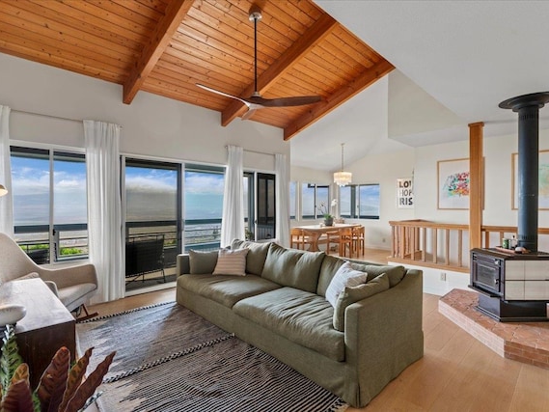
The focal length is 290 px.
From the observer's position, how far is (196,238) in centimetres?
528

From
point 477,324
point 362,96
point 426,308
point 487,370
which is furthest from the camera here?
point 362,96

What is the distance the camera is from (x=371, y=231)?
8749mm

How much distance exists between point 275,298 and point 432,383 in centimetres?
141

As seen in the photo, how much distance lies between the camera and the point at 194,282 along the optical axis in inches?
139

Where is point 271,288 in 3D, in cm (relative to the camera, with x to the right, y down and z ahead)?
(-3, 88, 317)

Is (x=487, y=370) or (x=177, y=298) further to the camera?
(x=177, y=298)

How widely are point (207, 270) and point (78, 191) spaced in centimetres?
208

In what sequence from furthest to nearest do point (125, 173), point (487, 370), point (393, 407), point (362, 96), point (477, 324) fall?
point (362, 96) > point (125, 173) > point (477, 324) > point (487, 370) > point (393, 407)

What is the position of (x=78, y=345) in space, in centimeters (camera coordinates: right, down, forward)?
(-185, 132, 287)

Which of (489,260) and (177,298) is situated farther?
(177,298)

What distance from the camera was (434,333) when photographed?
2997mm

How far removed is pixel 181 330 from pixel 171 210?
228 cm

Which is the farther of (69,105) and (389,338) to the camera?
(69,105)

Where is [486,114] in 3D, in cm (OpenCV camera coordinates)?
(261, -113, 350)

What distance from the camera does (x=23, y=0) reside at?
10.1 ft

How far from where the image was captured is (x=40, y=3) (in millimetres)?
3122

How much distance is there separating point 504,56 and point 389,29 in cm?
105

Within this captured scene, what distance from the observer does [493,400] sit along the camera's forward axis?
1.95 metres

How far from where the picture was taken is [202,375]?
7.68 ft

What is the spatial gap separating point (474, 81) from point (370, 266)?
6.48 ft

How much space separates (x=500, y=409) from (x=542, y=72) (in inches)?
104

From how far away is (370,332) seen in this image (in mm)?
1999
